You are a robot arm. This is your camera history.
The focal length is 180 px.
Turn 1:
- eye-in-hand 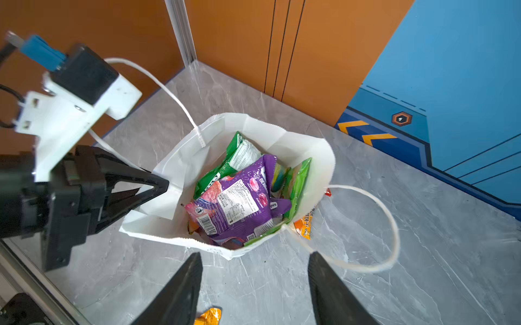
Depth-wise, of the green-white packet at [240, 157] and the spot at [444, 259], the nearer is the green-white packet at [240, 157].
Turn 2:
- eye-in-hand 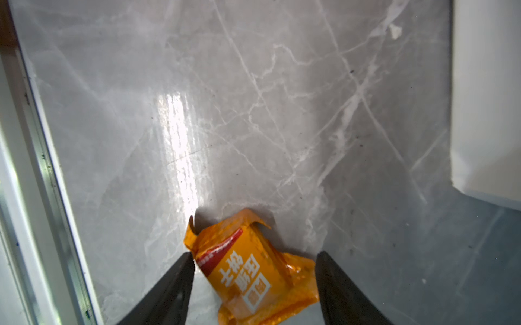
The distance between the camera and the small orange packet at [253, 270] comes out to 0.088 metres.
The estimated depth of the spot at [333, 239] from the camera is 0.109 metres.
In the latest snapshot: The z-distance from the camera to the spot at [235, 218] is 0.099 metres.
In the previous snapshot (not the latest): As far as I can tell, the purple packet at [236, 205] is 0.277 metres from the camera.
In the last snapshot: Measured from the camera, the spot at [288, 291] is 0.094 metres away.
